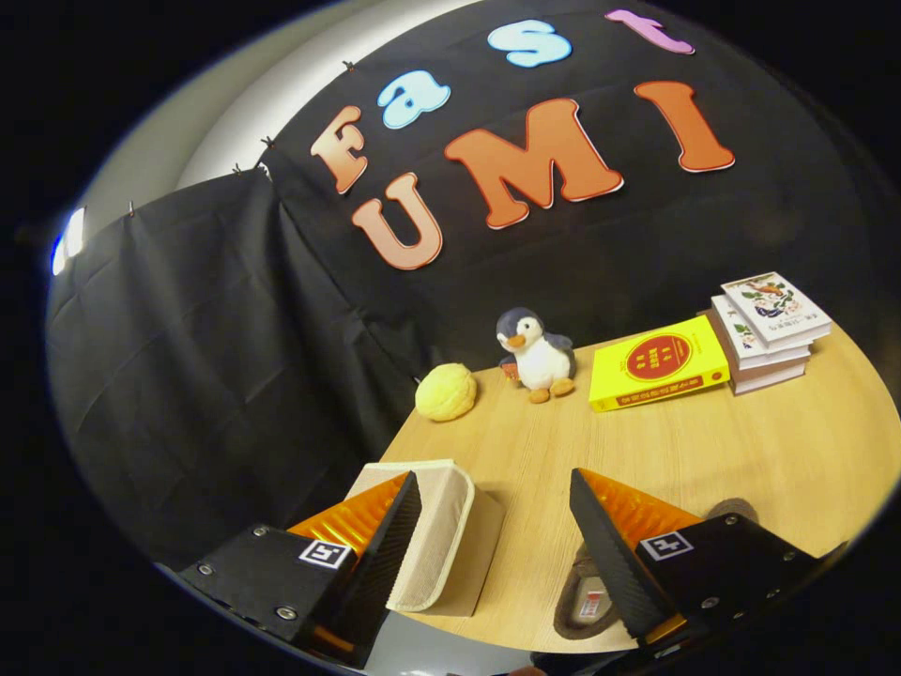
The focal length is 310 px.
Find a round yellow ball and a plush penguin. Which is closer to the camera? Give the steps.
Round yellow ball: pixel (444, 397), depth ~ 73.6 cm
Plush penguin: pixel (540, 348), depth ~ 65.7 cm
Depths: 65.7 < 73.6
Closer: plush penguin
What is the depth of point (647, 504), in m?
0.100
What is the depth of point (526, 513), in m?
0.429
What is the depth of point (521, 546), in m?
0.371
